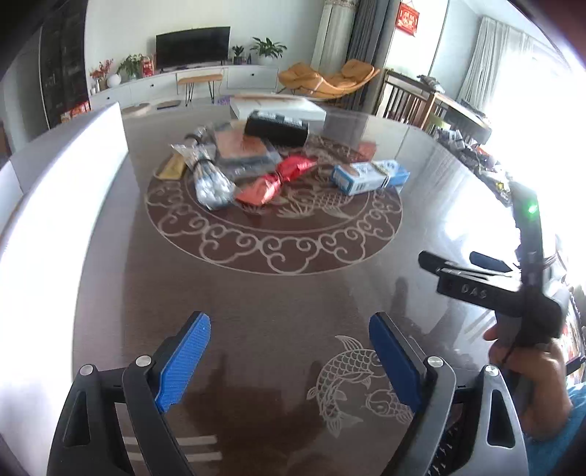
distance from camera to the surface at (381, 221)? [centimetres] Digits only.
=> 26.2
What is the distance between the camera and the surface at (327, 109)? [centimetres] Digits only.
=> 53.9
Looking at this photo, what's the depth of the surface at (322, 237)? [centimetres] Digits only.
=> 23.0
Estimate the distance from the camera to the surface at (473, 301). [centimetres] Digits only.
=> 12.7
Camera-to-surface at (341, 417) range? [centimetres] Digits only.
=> 12.9
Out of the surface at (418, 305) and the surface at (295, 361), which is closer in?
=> surface at (295, 361)
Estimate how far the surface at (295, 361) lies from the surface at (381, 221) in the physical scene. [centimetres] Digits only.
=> 19.6
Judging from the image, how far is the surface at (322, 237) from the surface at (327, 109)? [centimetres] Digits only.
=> 50.6
